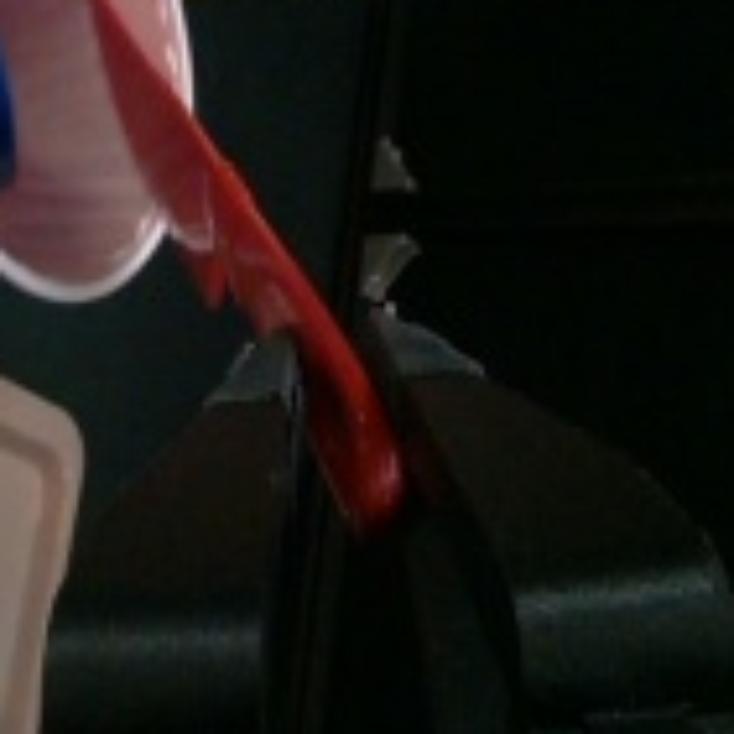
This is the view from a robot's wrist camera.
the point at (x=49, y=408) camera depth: 33.4 cm
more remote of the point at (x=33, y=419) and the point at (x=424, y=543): The point at (x=33, y=419)
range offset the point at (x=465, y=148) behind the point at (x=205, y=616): 39.9 cm
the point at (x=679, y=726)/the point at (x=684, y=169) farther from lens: The point at (x=684, y=169)
